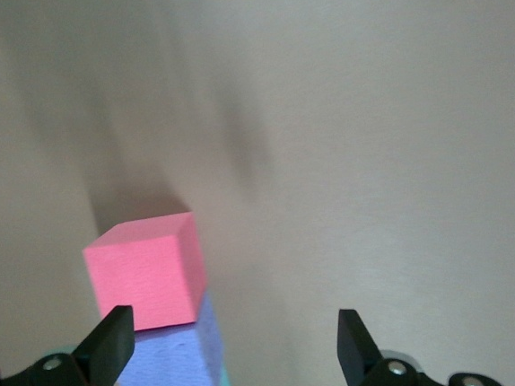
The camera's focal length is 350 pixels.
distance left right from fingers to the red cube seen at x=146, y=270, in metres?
Roughly 0.060 m to the left.
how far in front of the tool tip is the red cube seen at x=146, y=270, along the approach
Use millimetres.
Approximately 56 mm.
